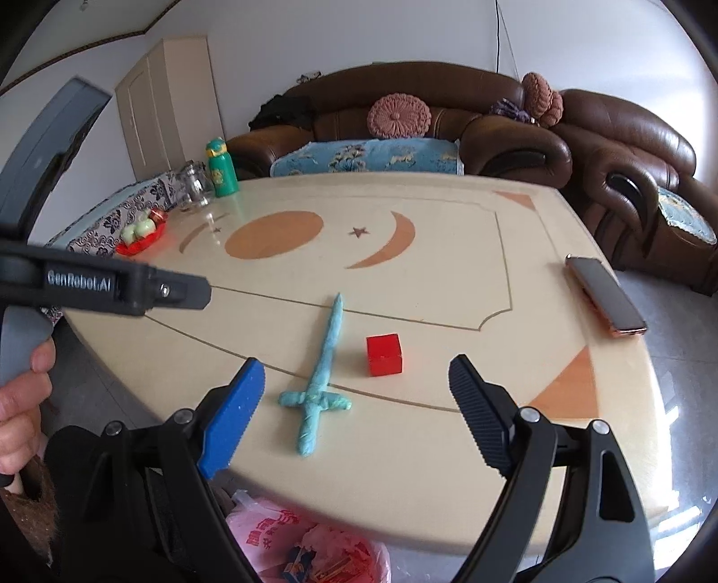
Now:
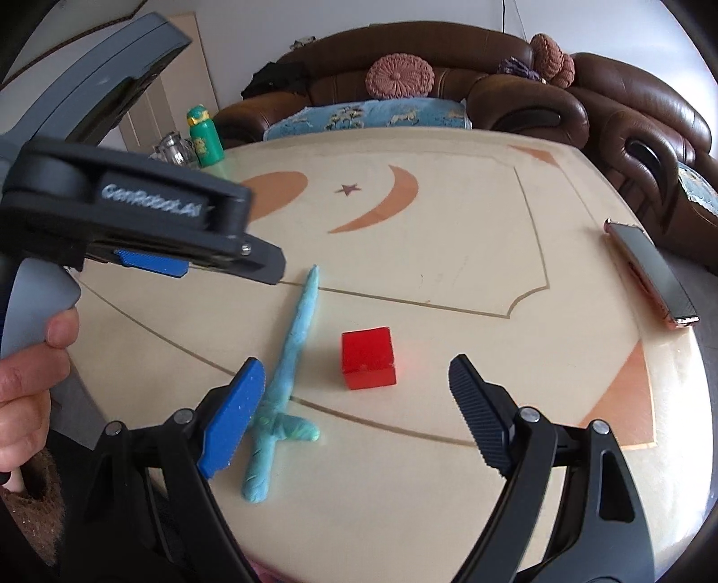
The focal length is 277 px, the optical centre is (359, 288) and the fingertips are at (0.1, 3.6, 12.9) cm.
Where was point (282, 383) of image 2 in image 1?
[323, 372]
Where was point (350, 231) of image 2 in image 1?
[364, 267]
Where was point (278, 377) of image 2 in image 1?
[320, 368]
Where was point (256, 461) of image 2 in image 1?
[307, 424]
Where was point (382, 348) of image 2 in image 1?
[394, 347]
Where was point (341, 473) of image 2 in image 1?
[367, 431]
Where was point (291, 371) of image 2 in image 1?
[328, 364]
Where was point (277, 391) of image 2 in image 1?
[320, 377]
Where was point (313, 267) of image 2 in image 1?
[338, 294]
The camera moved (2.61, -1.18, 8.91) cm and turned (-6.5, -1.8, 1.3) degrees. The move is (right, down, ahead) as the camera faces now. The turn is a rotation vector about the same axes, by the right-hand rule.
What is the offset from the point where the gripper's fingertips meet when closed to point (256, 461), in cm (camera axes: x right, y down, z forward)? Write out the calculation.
Same point in image 1: (307, 424)
Lens distortion: too large to triangulate
Depth ≈ 13.1 cm
Right of the camera ≈ -6.1 cm
Down from the camera ≈ 10.2 cm
From the fingertips = (right, down, depth) - fingertips = (-6.1, 10.2, 13.1) - (0.1, 3.6, 12.9) = (-6.2, 6.6, 0.2) cm
If I closed now, would that point be between the fingertips? no
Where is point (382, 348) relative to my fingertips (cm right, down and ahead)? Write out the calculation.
Same point in image 1: (394, 347)
Lens distortion: small
Without the rotation = (394, 347) rotated by (6.5, 1.8, -1.3) degrees = (403, 314)
Disparity in y = 314 - 348 = -34 px
Pixels from centre = 314 - 288 = 26 px
Depth = (focal length * move down - pixels from centre * move ahead) / disparity = (277 * (-1.18) - 26 * 8.91) / (-34) = (-326.86 - 231.66) / (-34) = -558.52 / (-34) = 16.4 cm
Right of the camera = (x - centre x) * depth / focal length = (382 - 359) * 16.4 / 277 = 1.4 cm
Down from the camera = (y - centre y) * depth / focal length = (348 - 288) * 16.4 / 277 = 3.6 cm
From the fingertips = (right, down, depth) - fingertips = (1.4, 3.6, 16.4) - (0.1, 3.6, 12.9) = (1.3, 0.0, 3.5) cm
If I closed now, would that point be between the fingertips? no
